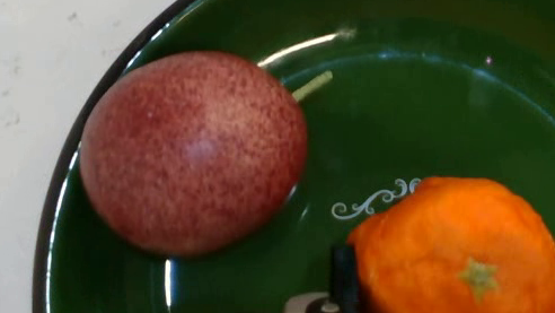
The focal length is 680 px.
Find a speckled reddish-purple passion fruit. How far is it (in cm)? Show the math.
Location: (193, 151)
Edge pixels: (112, 230), (269, 73)
Size in pixels = sqrt((269 - 112)^2 + (230 - 73)^2) = 222 px
Actual size: about 6.5 cm
Distance = focal length * actual size / size in pixels = 680 * 6.5 / 222 = 19.9 cm
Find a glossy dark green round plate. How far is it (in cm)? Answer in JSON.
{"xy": [494, 35], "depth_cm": 25.0}
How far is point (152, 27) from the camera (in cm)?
22.5
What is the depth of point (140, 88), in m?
0.193
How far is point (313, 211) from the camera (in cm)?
24.2
